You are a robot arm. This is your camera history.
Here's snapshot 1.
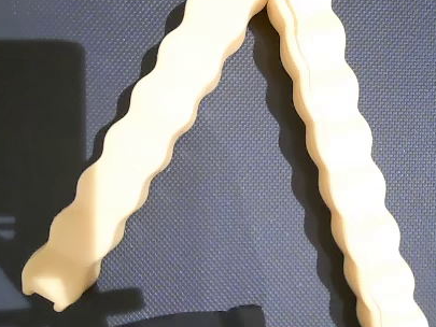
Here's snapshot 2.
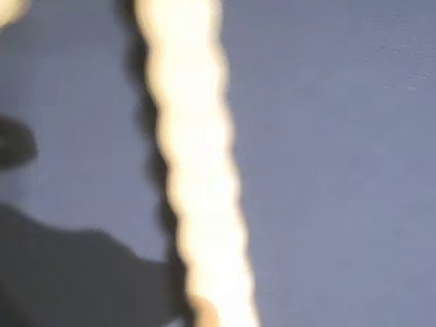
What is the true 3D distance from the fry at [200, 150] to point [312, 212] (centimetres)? 3 centimetres
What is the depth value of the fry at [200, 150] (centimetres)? 14 centimetres
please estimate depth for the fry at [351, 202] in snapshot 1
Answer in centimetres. 11 centimetres
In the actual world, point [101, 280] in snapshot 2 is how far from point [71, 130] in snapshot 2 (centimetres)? 3 centimetres
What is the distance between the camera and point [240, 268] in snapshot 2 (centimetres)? 15 centimetres
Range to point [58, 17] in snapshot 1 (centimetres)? 12 centimetres
